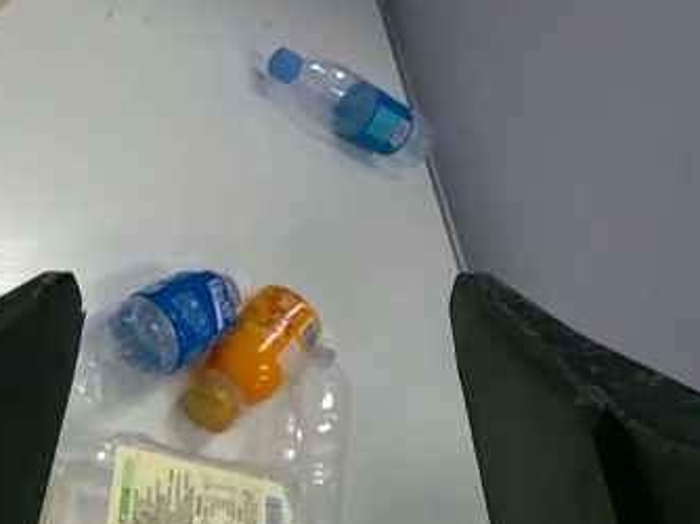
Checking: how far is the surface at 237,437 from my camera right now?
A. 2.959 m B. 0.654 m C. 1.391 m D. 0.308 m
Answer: B. 0.654 m
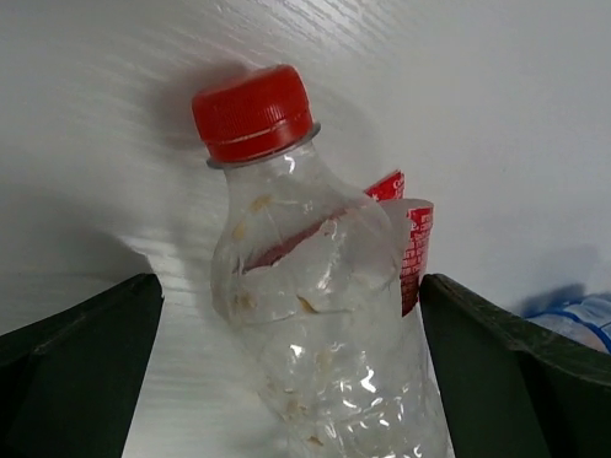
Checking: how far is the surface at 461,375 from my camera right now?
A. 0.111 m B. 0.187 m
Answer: A. 0.111 m
